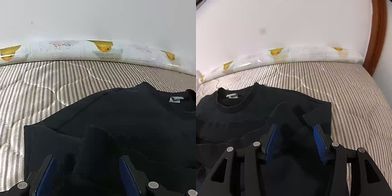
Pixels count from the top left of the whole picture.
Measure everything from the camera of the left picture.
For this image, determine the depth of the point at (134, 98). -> About 8.9 inches from the camera.
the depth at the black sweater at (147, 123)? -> About 7.7 inches.
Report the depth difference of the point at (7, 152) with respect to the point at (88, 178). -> The point at (7, 152) sits 1.2 inches further back.
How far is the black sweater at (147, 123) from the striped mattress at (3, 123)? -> roughly 8.7 inches
